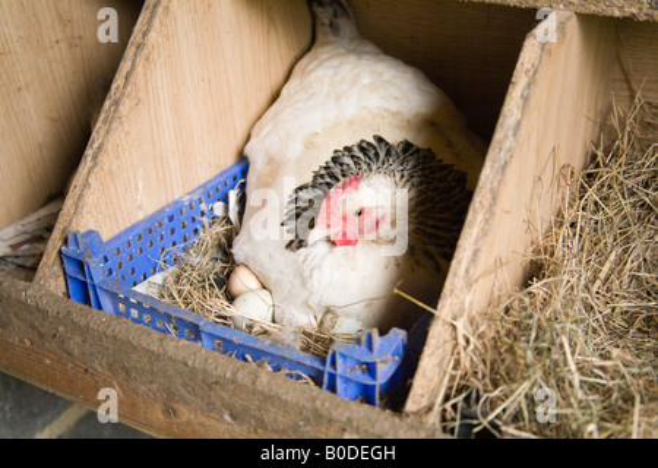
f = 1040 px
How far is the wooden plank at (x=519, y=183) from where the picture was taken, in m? roughly 0.926m
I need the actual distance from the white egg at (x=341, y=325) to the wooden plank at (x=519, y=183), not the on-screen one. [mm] roughly 237mm
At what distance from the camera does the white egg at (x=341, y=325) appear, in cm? roughly 104.0cm
